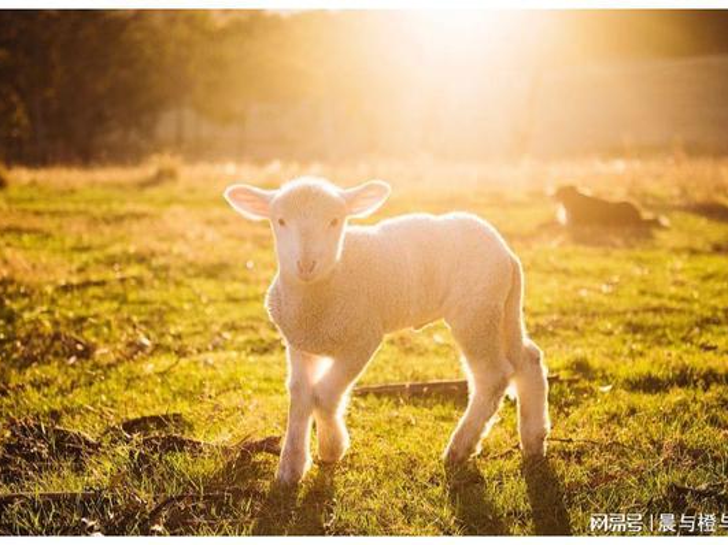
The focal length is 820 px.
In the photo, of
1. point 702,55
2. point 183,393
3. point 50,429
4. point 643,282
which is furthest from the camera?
point 702,55

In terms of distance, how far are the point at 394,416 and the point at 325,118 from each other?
2392 inches

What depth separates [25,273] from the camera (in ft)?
32.1

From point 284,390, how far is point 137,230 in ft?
26.5

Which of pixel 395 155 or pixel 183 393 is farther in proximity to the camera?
pixel 395 155

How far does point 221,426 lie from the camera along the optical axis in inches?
214

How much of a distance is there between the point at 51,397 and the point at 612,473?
3995 millimetres

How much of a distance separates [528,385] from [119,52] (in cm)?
4134

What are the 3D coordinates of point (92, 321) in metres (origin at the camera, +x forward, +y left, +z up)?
(8.05, 2.67, -0.48)

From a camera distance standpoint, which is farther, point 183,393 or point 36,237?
point 36,237

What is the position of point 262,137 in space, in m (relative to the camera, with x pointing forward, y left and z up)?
(60.77, 7.53, 10.02)

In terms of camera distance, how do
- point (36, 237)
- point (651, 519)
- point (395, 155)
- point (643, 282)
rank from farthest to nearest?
1. point (395, 155)
2. point (36, 237)
3. point (643, 282)
4. point (651, 519)

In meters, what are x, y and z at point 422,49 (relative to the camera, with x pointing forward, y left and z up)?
(35.45, -2.55, 9.64)

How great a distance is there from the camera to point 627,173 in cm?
2088

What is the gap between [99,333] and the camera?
25.9 ft

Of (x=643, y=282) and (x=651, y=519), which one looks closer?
(x=651, y=519)

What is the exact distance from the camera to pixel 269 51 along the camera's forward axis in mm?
49936

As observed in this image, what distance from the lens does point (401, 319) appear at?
480cm

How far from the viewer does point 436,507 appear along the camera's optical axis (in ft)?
14.0

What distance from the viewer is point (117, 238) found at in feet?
42.8

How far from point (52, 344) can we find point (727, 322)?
6.66 meters

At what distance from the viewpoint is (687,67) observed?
35802mm

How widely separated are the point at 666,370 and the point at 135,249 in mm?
8052
